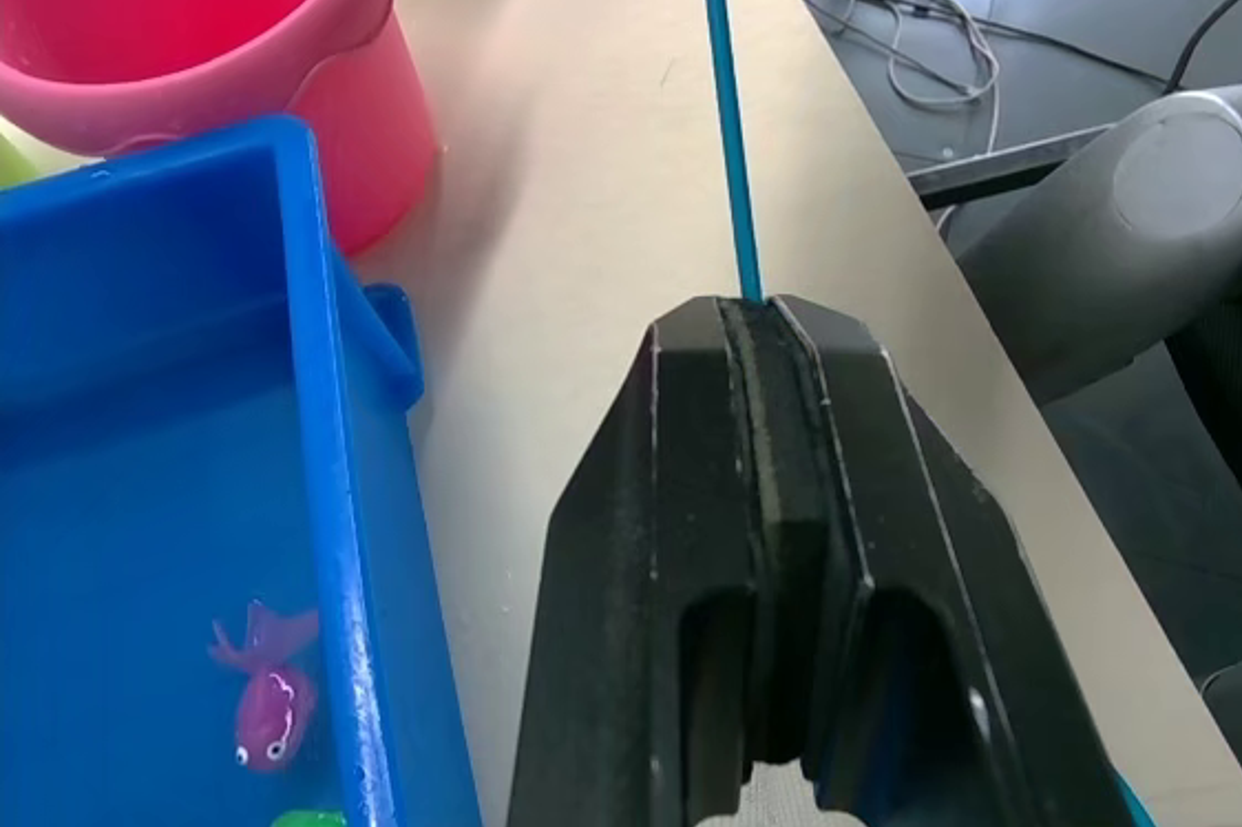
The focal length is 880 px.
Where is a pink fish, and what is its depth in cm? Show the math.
Position in the image: (277, 702)
Endpoints: (258, 770), (264, 607)
Apparent size = √((264 − 258)² + (770 − 607)²) = 163 px
Real size ≈ 4.0 cm
Depth = focal length × real size / apparent size = 880 × 4.0 / 163 = 21.6 cm
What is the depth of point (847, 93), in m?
0.340
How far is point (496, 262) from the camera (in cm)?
30.8
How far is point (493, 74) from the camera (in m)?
0.358
